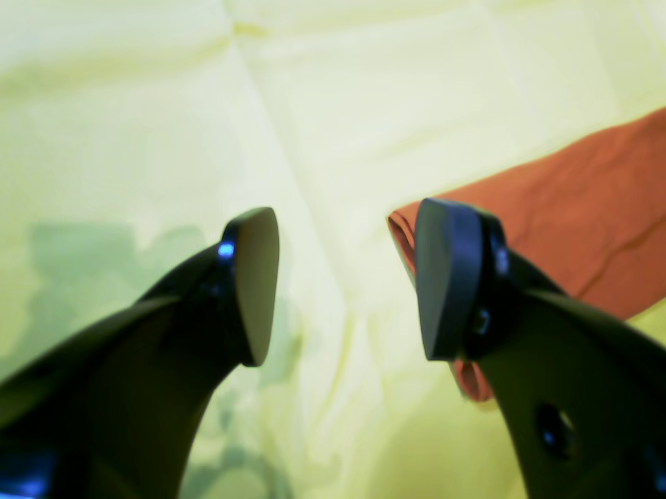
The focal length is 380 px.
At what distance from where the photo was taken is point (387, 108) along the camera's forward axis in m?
0.283

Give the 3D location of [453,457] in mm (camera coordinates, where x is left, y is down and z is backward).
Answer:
(-81, 140, -246)

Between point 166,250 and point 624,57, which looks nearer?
point 166,250

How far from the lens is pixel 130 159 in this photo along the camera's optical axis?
23.6cm

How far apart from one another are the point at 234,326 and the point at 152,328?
2.1 centimetres

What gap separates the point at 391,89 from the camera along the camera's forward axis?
0.941 ft

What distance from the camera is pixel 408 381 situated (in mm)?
249

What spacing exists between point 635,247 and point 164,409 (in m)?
0.379

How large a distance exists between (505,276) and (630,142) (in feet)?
1.195

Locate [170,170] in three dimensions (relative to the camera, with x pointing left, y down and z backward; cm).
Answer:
(10.0, -4.9, -24.0)

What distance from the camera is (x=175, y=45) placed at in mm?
257

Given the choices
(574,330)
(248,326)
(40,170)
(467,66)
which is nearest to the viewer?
(574,330)

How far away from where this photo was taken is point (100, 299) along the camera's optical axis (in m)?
0.218

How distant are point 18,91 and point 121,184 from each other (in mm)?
78

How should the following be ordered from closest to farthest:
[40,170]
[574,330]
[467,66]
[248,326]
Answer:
1. [574,330]
2. [248,326]
3. [40,170]
4. [467,66]

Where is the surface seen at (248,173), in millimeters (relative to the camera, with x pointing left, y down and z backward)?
(55, -50, -251)

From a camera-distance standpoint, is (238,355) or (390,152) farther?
(390,152)

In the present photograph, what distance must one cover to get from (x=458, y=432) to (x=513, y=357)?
0.205 meters

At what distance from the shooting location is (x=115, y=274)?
0.729ft

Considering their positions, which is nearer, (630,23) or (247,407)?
(247,407)

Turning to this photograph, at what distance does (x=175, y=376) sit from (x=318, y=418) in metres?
0.176

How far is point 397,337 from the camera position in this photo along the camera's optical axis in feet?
0.829

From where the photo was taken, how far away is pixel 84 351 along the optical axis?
0.062m
